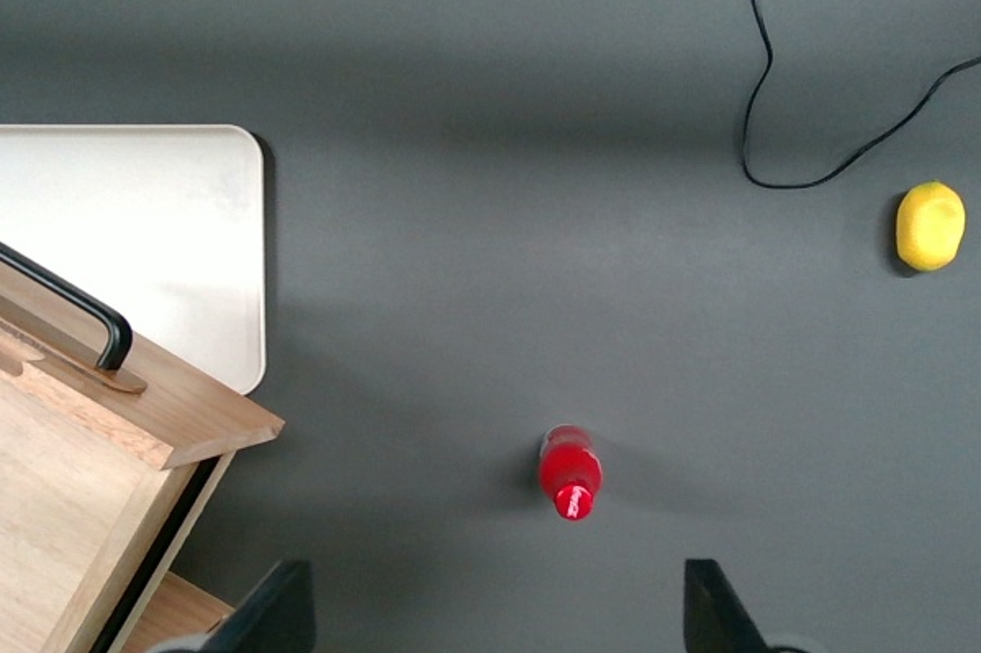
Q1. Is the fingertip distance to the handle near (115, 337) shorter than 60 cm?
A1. yep

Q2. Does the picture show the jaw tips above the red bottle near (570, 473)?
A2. nope

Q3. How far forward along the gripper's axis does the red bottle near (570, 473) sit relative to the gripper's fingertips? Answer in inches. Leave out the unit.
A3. 12.2

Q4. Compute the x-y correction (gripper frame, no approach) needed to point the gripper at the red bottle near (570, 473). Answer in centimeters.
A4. right 3.7, down 7.6

